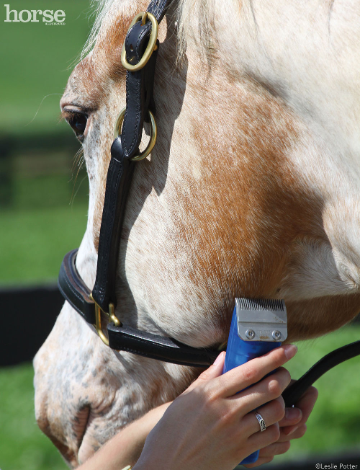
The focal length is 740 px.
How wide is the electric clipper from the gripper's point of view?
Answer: approx. 5.7 centimeters
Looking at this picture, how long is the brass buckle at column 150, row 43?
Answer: approx. 6.1 centimeters
